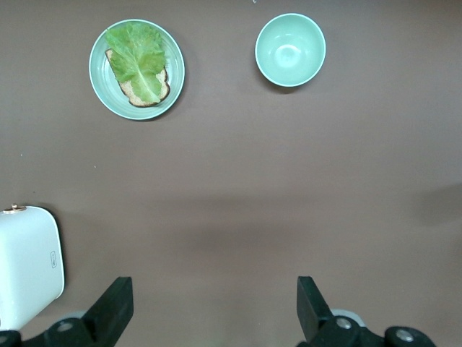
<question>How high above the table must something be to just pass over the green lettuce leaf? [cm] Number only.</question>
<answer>5.5</answer>
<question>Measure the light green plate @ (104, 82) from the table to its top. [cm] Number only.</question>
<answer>2.1</answer>
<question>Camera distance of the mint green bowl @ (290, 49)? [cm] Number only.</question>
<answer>57.3</answer>
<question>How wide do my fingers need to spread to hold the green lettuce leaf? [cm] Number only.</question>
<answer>11.2</answer>
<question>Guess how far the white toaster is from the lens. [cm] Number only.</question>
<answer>56.4</answer>
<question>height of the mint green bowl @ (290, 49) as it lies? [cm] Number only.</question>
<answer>4.2</answer>
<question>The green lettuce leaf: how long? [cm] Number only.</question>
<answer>16.2</answer>
